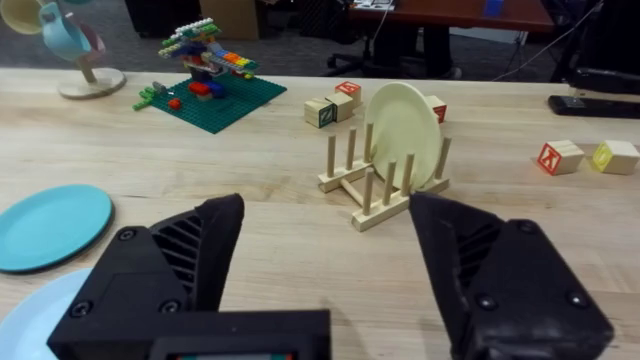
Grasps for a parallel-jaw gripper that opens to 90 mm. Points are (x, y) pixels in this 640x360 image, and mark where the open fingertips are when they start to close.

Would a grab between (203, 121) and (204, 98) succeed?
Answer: No

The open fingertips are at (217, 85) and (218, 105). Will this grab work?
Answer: Yes

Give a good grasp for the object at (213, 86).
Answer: [[194, 103], [231, 92]]

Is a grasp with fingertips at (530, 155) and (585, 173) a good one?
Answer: Yes

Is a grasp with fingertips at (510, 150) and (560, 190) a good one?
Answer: No

